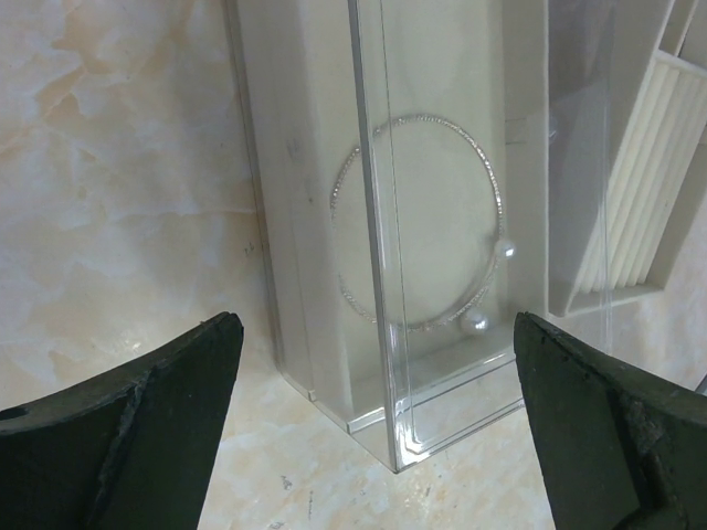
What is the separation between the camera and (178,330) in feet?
0.74

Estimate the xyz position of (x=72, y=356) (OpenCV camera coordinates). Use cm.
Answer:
(-11.7, 3.8, 20.3)

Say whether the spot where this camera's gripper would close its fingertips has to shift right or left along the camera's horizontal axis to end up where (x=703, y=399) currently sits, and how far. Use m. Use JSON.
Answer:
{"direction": "right", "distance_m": 0.055}

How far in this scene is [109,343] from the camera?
0.689ft

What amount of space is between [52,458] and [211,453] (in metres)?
0.06

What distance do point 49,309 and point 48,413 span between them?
0.14 metres

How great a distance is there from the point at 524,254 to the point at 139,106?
0.20 meters

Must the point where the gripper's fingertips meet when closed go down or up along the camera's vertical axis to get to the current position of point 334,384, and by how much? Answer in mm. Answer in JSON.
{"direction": "down", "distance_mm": 31}

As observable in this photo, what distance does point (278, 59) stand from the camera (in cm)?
18.6

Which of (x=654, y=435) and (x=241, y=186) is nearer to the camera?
(x=654, y=435)

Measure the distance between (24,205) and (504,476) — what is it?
367 millimetres

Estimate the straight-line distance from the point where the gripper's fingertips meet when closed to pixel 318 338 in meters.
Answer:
0.06

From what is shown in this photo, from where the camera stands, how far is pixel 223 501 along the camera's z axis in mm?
250

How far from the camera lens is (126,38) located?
0.639ft

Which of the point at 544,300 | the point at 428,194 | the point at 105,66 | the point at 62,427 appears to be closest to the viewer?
the point at 62,427

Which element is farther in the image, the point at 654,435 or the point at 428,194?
the point at 428,194

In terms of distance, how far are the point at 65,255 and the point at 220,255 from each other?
0.06 meters

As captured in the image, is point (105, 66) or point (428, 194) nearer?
point (105, 66)

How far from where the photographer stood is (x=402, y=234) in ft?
0.76

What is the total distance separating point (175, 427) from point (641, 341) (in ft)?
1.60

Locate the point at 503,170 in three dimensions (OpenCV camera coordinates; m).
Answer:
(0.082, -0.052, 0.258)

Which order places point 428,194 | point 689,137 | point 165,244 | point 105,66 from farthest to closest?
point 689,137 → point 428,194 → point 165,244 → point 105,66

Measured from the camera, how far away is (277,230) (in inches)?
8.55

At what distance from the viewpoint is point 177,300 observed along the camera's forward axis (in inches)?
8.74

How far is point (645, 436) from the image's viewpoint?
75 mm

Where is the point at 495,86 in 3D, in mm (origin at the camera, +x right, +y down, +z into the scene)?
(75, -94, 248)

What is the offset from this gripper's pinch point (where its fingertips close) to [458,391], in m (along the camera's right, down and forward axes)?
(0.041, 0.038, 0.064)
